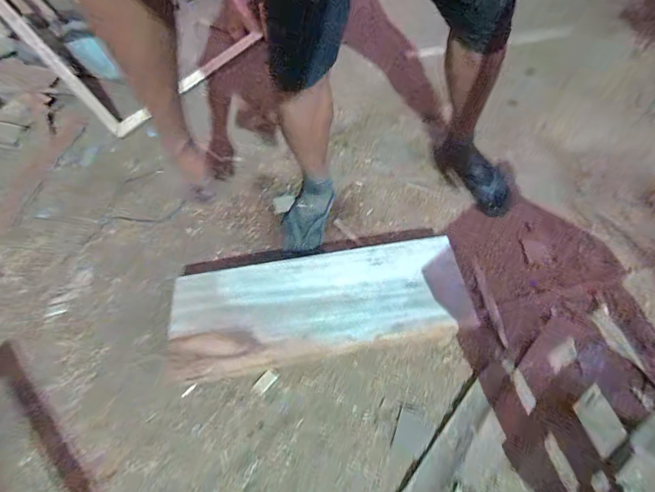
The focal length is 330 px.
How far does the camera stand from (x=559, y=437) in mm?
638

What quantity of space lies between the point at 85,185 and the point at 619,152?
167.0 cm

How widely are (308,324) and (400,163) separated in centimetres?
59.4

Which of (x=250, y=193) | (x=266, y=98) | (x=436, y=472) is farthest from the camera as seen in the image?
(x=266, y=98)

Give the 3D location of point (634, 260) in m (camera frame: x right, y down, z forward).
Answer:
(0.743, 0.035, 0.787)

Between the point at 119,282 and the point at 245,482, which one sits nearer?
the point at 245,482

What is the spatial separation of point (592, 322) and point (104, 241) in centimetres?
123.3

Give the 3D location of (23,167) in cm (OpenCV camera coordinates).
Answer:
(-102.5, -26.7, 109.7)

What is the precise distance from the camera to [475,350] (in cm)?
71.2

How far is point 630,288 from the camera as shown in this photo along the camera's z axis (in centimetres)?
75.8

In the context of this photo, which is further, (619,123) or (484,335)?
(619,123)

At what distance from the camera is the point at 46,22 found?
116.7cm

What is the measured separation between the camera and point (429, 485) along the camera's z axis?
599 millimetres

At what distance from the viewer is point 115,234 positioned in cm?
89.5

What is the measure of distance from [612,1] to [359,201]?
1269 mm

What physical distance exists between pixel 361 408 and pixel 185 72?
1.280 m

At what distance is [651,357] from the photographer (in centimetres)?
68.2

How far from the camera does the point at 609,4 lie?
3.990 feet

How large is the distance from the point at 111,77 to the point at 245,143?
0.591 m

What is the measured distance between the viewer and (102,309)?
0.825 m

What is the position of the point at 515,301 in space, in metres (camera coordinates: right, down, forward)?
(0.447, 0.130, 0.772)

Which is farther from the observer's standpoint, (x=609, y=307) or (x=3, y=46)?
(x=3, y=46)

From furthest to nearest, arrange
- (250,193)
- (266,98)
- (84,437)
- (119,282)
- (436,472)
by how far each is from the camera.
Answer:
(266,98) → (250,193) → (119,282) → (84,437) → (436,472)
